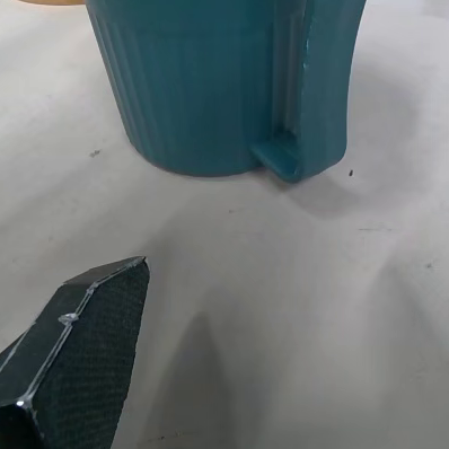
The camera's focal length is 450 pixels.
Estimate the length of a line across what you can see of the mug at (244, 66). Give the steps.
Actual span ≈ 7.5 cm
Edges: (105, 66), (350, 66)
Span in pixels = 350 - 105 = 245 px
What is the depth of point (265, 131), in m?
0.14
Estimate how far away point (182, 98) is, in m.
0.13
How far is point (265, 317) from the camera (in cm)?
12.0
